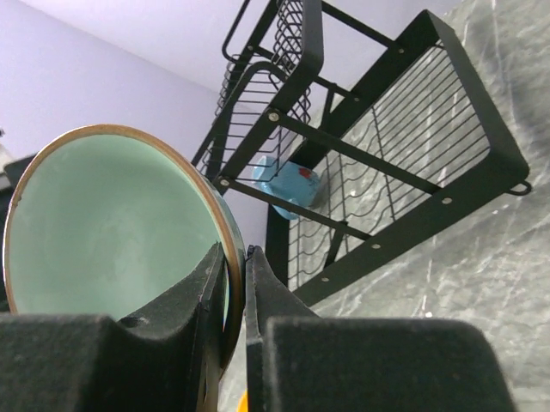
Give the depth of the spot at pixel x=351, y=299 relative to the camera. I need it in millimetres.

roughly 516 mm

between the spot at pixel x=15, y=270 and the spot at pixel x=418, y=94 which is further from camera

the spot at pixel x=418, y=94

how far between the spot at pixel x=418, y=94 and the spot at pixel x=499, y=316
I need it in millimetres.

roughly 332 mm

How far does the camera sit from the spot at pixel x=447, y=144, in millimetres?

roughly 464 mm

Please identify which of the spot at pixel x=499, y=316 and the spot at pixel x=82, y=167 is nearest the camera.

the spot at pixel x=82, y=167

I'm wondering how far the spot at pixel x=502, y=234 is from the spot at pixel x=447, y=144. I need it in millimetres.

roughly 147 mm

